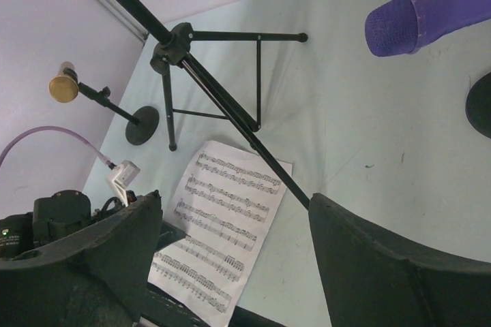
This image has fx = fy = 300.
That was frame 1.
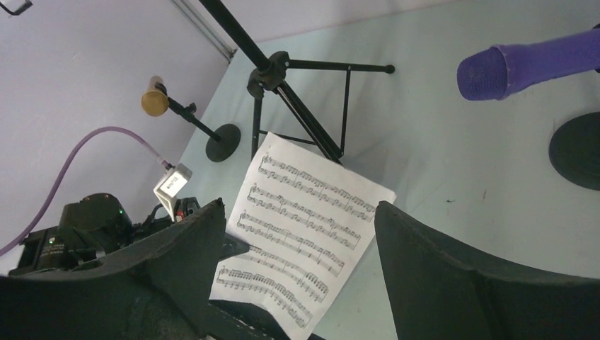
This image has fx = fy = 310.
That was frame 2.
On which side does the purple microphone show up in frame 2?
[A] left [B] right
[B]
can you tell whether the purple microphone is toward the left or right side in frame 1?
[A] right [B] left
[A]
